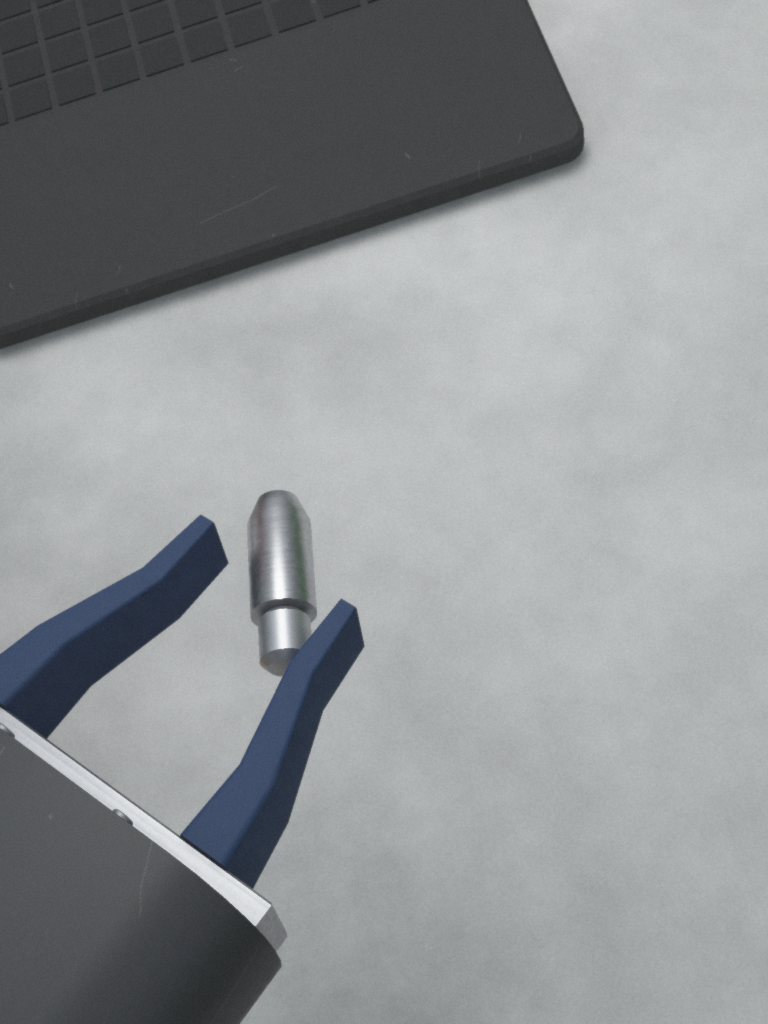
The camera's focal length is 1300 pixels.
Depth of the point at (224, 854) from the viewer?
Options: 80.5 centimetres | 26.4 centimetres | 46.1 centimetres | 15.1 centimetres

26.4 centimetres

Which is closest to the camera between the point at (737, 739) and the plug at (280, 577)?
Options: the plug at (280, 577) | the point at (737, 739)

the plug at (280, 577)

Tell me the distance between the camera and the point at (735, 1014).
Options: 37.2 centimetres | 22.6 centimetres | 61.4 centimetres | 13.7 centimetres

37.2 centimetres

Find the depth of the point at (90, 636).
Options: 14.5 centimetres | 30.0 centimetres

30.0 centimetres

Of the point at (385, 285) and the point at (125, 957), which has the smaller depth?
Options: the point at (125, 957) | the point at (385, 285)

the point at (125, 957)

